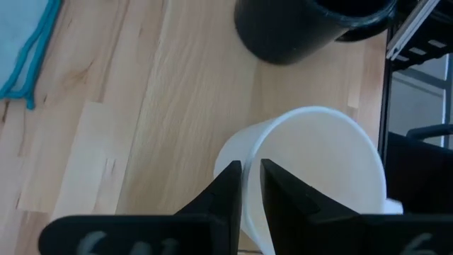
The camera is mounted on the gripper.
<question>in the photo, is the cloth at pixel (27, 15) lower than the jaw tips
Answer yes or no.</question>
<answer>No.</answer>
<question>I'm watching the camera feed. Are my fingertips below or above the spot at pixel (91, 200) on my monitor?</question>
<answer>In the photo, the fingertips are above the spot at pixel (91, 200).</answer>
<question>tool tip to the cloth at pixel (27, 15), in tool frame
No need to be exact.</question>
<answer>It needs 257 mm to the left, 92 mm up and 211 mm forward.</answer>
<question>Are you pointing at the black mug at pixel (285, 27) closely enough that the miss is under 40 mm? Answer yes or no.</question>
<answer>no</answer>
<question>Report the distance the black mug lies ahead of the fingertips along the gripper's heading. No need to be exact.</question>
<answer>77 mm more.</answer>
